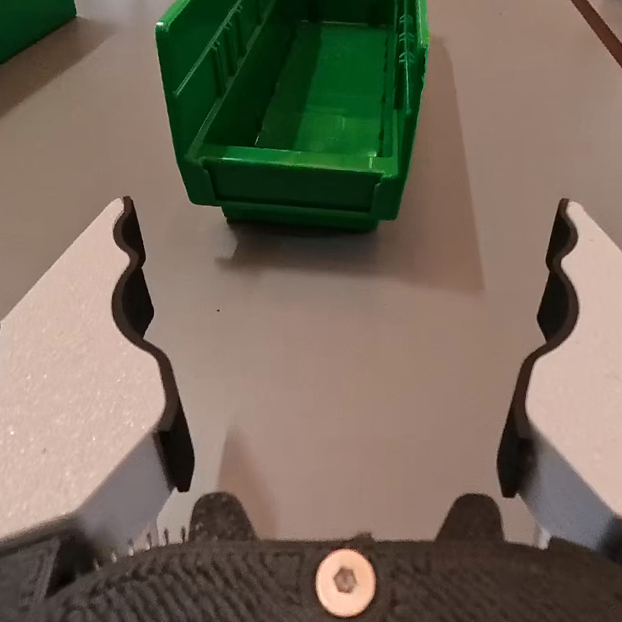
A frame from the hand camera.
How far back from the lens is the surface at (72, 409)? Roughly is fine. Write numbers in words.

three inches

How much depth separates the surface at (604, 243) from the surface at (4, 311)? Roughly is fine. Write numbers in words.

five inches

Can you measure the surface at (4, 311) to the surface at (394, 264)? Roughly is fine. Write numbers in words.

seven inches

In this picture, how far from the camera is the surface at (394, 264)? Roughly is fine. Write numbers in words.

ten inches

Please estimate how far the surface at (100, 334) lies from the surface at (520, 156). Roughly is fine. Write numbers in words.

eleven inches

So how much further back is the surface at (520, 156) than the surface at (100, 334), then? Roughly is fine. Write numbers in words.

eight inches

I'd like the distance from the camera to the surface at (355, 485). Roughly is fine. Write numbers in words.

seven inches

